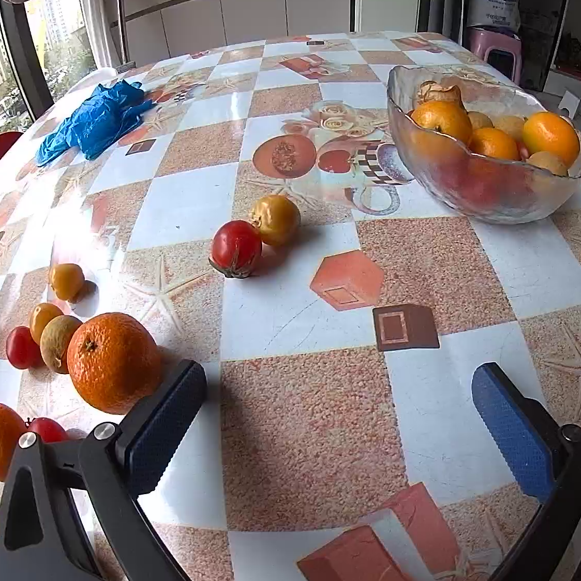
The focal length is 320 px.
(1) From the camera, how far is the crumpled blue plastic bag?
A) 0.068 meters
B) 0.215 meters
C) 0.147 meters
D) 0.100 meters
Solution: B
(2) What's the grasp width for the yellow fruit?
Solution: 0.020 meters.
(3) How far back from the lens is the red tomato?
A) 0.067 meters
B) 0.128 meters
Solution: B
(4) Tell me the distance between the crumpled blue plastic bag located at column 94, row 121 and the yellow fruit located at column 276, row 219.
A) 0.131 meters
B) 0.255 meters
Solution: B
